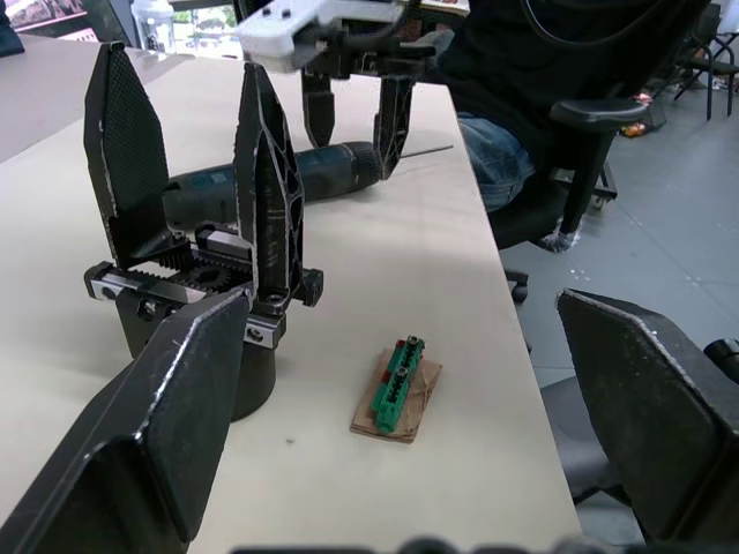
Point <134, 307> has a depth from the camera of 6 inches.
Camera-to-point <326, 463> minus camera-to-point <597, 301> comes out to 4 inches.
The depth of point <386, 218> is 14 inches.
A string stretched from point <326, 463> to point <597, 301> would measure 5 inches.
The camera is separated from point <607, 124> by 32 inches.
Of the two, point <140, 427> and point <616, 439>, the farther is point <616, 439>.
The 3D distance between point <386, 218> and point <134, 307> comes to 8 inches.
